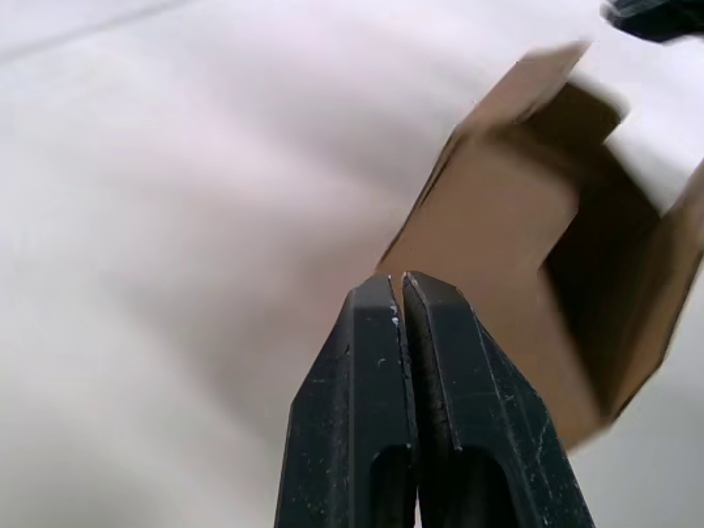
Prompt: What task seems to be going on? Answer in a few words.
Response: Possibly handling an open cardboard box

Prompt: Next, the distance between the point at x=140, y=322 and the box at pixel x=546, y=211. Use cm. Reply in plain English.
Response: approx 12.6 centimetres

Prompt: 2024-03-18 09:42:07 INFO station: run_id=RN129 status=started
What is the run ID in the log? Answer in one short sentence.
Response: The run ID is RN129.

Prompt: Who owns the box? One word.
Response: Unknown

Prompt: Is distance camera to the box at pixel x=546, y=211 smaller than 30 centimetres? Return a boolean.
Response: true

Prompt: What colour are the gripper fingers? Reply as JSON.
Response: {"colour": "black"}

